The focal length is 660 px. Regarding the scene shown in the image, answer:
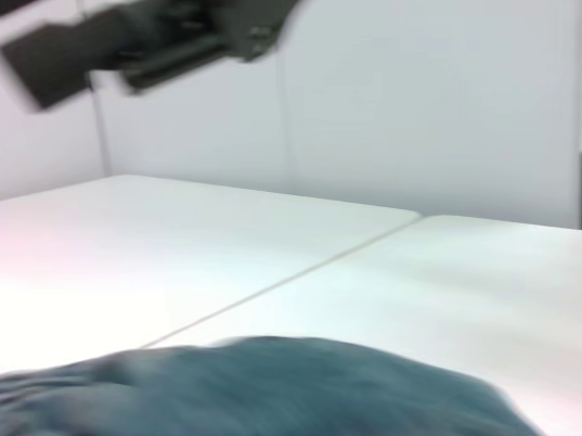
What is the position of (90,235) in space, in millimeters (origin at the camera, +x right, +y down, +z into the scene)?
(-235, 21, 779)

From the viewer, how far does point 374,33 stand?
80.1 cm

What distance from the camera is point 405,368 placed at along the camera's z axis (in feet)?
1.183

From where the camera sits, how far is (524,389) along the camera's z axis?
0.369 meters

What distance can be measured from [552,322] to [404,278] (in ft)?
0.442

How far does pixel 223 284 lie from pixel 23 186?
0.610 metres

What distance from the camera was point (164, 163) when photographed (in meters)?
1.091

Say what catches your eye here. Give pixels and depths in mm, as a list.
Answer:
- shorts (261, 404): 338 mm

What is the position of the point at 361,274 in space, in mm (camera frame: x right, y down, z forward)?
(61, 49, 570)

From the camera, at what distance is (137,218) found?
0.840 m

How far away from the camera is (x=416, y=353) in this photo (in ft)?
1.385

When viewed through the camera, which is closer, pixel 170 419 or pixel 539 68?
pixel 170 419

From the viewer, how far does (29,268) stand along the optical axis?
2.202 ft

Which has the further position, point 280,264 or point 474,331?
point 280,264

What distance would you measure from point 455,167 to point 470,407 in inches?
19.73

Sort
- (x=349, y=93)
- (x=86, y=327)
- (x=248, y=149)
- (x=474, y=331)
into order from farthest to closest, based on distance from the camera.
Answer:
1. (x=248, y=149)
2. (x=349, y=93)
3. (x=86, y=327)
4. (x=474, y=331)

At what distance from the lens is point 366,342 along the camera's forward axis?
442 millimetres

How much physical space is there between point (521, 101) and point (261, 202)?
1.132 feet
